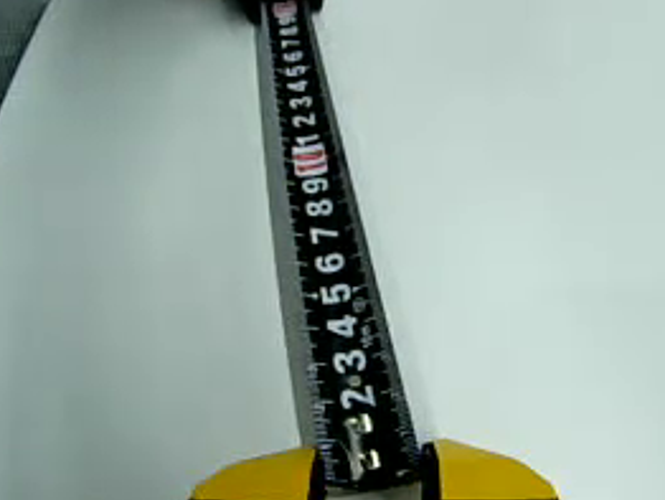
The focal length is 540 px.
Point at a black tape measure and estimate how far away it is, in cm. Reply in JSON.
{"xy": [364, 437], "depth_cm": 12.1}
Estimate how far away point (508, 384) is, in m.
0.14
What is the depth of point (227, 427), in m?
0.13
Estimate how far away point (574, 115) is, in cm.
20.4
